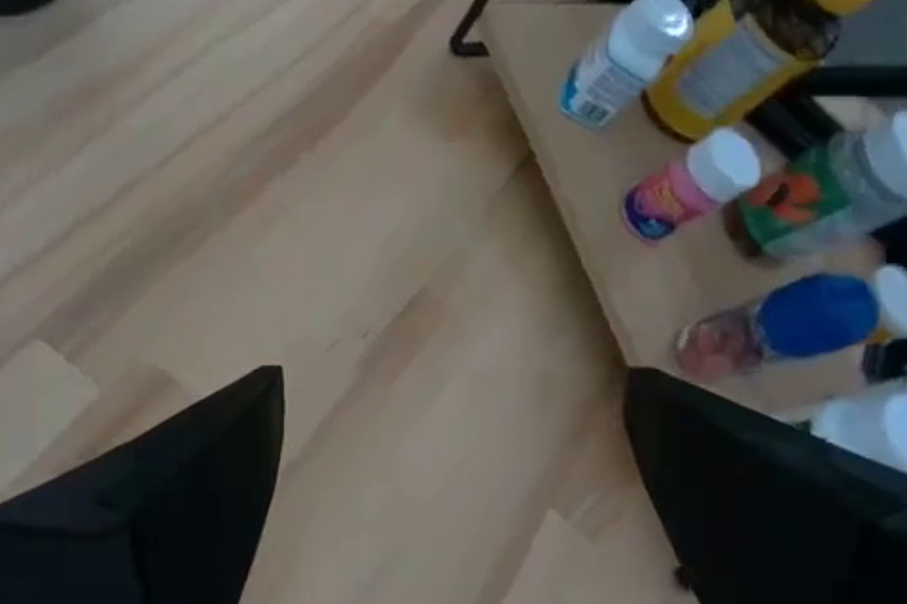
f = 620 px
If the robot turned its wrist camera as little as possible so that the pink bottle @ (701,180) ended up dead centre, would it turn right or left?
Right.
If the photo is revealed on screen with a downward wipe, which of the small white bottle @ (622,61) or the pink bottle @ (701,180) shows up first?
The small white bottle.
